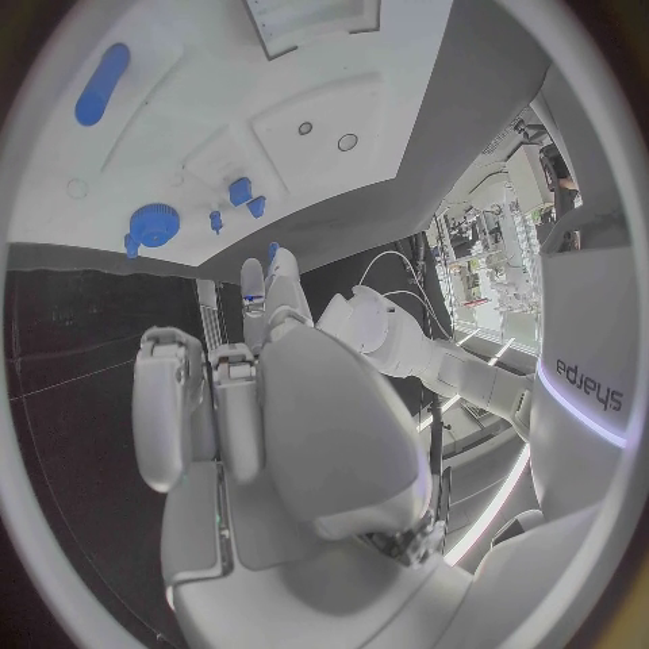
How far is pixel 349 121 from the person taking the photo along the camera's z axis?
0.132 metres

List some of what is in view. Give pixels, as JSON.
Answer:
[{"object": "gear", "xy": [152, 222]}]

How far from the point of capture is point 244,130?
0.113 metres

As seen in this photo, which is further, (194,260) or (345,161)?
(194,260)

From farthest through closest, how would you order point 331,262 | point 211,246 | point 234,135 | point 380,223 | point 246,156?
point 331,262 → point 380,223 → point 211,246 → point 246,156 → point 234,135

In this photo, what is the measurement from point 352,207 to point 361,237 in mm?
210

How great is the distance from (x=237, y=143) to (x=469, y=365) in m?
0.544

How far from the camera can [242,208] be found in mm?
219

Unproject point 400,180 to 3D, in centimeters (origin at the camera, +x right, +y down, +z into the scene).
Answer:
(14.3, -20.0, 26.2)

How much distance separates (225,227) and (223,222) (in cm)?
1.8

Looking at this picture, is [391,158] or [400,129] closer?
[400,129]

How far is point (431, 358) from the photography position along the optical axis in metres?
0.374

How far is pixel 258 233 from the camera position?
0.309 meters

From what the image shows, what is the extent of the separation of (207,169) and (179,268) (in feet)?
0.765

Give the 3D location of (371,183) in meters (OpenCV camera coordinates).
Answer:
(0.084, -0.182, 0.255)

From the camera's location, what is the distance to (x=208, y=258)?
0.319 metres

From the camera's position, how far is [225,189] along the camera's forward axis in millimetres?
168

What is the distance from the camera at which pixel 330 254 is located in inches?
24.46
